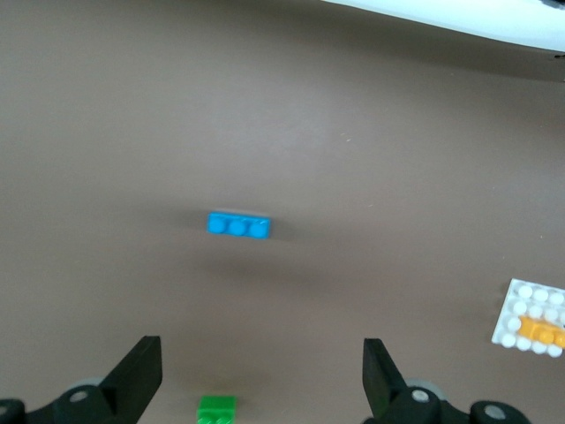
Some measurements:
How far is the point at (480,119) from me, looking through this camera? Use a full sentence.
The point at (480,119) lies at roughly 57.8cm from the camera.
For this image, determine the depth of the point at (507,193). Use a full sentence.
Seen from the camera, the point at (507,193) lies at a depth of 60.0cm.
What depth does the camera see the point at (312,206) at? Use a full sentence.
In this image, the depth of the point at (312,206) is roughly 58.4cm.
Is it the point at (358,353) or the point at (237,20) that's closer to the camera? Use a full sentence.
Between the point at (358,353) and the point at (237,20), the one closer to the camera is the point at (237,20).
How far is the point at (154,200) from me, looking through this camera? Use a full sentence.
The distance from the camera to the point at (154,200) is 56.9cm.
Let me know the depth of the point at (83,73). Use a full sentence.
The camera's distance to the point at (83,73) comes out to 53.3cm.
